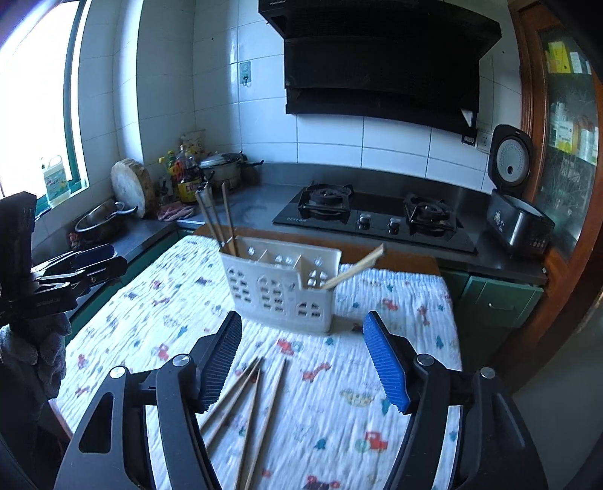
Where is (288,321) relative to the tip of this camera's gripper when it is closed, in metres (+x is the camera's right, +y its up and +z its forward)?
(-0.022, -0.075, 0.261)

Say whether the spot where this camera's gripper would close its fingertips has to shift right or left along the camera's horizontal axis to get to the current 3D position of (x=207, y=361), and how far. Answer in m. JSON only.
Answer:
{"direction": "left", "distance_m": 0.037}

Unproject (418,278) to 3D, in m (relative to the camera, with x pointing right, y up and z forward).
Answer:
(0.286, -0.052, 0.511)

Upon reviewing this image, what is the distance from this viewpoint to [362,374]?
32.2 cm

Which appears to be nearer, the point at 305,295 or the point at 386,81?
the point at 305,295

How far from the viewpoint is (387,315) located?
1.400ft

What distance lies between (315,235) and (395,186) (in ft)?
1.87

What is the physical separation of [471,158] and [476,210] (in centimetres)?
26.7

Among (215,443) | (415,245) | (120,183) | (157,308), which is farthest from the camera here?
(120,183)

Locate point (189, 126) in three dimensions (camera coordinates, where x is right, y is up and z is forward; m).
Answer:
(-0.658, 0.770, 1.101)

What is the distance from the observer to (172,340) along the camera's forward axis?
37.2cm

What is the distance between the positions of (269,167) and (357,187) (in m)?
0.47

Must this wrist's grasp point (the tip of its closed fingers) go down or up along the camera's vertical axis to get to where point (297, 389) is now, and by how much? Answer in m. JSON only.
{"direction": "down", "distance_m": 0.160}

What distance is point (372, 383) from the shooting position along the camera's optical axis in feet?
1.00

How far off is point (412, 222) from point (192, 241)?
786mm

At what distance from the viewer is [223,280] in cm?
52.4

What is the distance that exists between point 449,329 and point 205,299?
516 mm

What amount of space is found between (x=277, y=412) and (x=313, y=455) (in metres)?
0.08

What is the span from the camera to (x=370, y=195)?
1.05 metres

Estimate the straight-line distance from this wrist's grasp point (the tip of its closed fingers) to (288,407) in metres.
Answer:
0.23

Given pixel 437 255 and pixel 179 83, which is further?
pixel 179 83

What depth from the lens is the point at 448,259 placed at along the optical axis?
2.020 feet

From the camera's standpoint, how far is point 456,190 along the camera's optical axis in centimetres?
91.8

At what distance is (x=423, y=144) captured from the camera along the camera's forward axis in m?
0.89

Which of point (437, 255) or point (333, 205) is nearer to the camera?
point (437, 255)

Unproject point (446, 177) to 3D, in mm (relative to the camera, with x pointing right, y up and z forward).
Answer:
(715, 387, 928)

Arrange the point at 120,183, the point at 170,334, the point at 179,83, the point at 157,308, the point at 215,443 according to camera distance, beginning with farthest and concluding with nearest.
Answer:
the point at 179,83 > the point at 120,183 > the point at 157,308 > the point at 170,334 > the point at 215,443
